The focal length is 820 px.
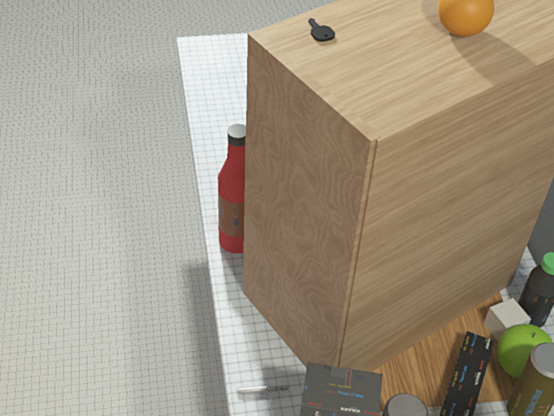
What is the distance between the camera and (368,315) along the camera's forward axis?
40.77 inches

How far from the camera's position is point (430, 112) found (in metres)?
0.829

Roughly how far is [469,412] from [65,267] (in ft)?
4.595

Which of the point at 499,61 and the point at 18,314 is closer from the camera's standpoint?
the point at 499,61

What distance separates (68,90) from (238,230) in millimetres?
1653

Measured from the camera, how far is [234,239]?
1279 millimetres

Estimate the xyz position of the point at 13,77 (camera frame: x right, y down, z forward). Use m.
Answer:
(-0.888, -0.439, 2.766)

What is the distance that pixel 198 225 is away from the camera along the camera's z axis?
2.333 metres

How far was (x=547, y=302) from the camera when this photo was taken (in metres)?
1.178

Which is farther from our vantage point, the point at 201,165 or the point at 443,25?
the point at 201,165

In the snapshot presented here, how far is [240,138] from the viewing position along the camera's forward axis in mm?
1148

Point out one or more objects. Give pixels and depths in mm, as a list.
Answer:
- cube (505,317): 1184 mm
- key (321,31): 913 mm

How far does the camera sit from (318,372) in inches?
38.09

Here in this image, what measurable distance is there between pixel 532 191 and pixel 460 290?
177 millimetres

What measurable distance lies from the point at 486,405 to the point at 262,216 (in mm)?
408

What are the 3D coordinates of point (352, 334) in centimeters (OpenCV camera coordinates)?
(9.6, 16.1, 104.3)

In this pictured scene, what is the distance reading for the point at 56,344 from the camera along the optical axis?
2.039 meters

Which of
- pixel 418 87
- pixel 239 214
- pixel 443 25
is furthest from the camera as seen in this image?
pixel 239 214
